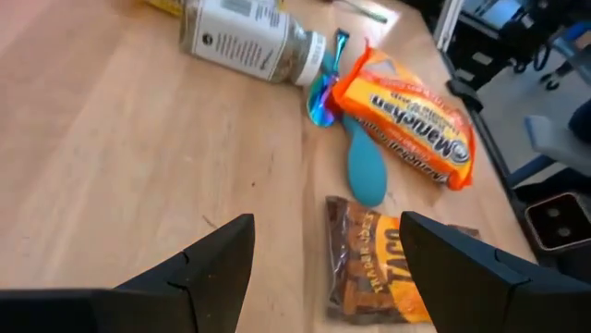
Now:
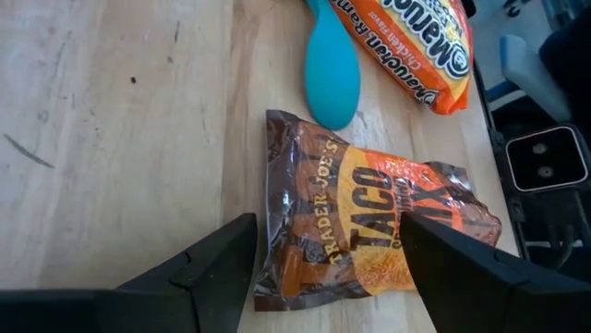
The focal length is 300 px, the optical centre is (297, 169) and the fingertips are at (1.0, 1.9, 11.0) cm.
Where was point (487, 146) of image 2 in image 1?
[509, 214]
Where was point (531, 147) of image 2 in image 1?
[546, 212]
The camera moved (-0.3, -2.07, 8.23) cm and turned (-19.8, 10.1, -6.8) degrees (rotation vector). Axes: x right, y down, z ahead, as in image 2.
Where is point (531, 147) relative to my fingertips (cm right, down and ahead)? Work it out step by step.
In image 1: (546, 212)
Lens distortion: small
With the camera's turn undone = (546, 212) rotated by (19.8, -10.1, 6.8) degrees = (467, 131)
Parallax in x = 467 - 531 = -64 px
Pixels from centre = 467 - 297 = 170 px
Depth = (focal length * move right - pixels from centre * move ahead) / parallax = (300 * (-0.3) - 170 * 8.23) / (-64) = (-90 - 1399.1) / (-64) = -1489.1 / (-64) = 23.3 cm
Right of the camera ~ 18.4 cm
Down from the camera ~ -1.7 cm
From the fingertips = (right, down, depth) - fingertips = (18.4, -1.7, 23.3) - (1.0, 1.9, 11.0) = (17.4, -3.6, 12.3) cm
Between the fingers? no
